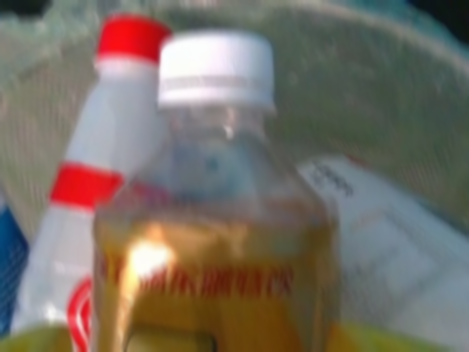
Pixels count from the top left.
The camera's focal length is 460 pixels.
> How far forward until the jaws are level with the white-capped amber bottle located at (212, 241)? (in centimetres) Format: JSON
{"estimate_cm": 1.1}
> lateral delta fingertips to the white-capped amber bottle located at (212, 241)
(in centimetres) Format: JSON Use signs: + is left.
{"left_cm": -0.3}
